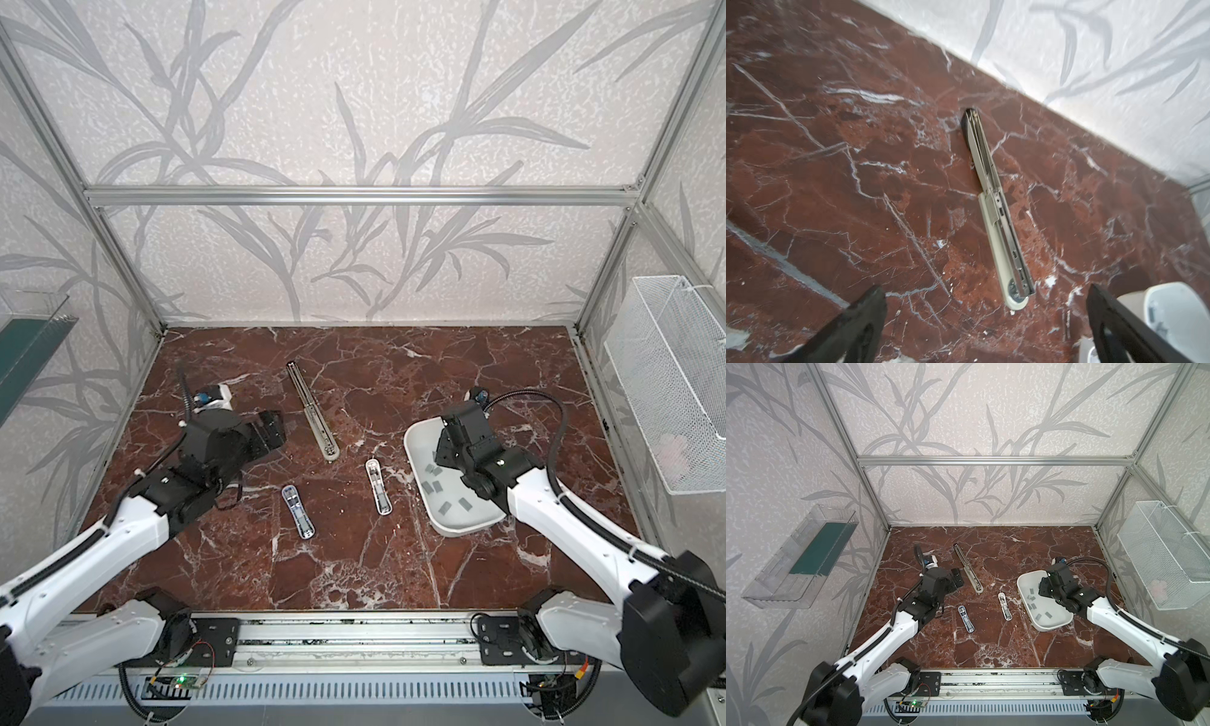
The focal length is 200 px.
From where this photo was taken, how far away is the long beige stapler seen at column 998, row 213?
The image puts the long beige stapler seen at column 998, row 213 at a depth of 0.278 metres.
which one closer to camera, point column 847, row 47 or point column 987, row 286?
Comparing point column 847, row 47 and point column 987, row 286, the smaller distance from the camera belongs to point column 987, row 286.
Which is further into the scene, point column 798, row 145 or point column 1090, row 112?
Of point column 798, row 145 and point column 1090, row 112, the camera is farther from point column 1090, row 112.
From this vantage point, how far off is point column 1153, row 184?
Point column 1153, row 184 is at a depth of 0.524 metres.
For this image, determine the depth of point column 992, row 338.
The estimated depth of point column 992, row 338 from the camera is 0.240 metres.
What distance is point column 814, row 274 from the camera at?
In this image, the depth of point column 814, row 274 is roughly 0.212 metres.
